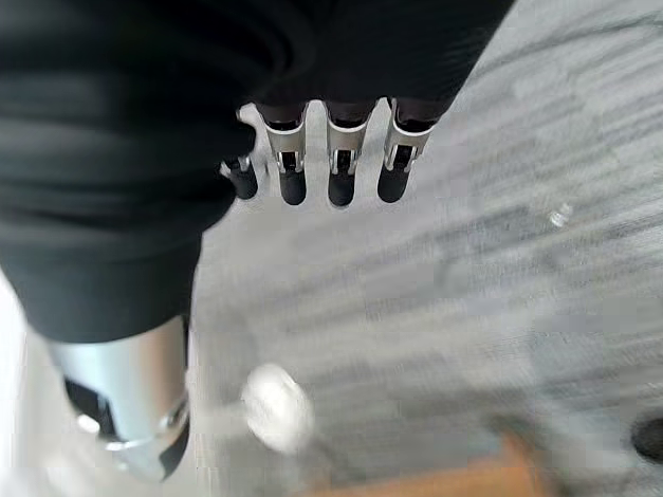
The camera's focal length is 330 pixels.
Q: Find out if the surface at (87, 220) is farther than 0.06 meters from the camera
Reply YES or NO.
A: NO
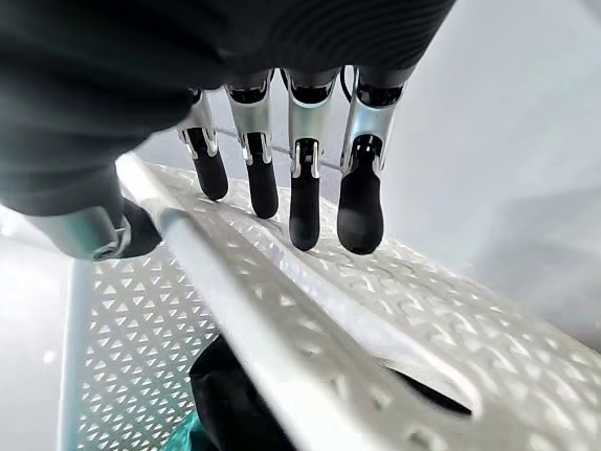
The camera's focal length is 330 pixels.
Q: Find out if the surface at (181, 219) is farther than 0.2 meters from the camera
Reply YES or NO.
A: NO
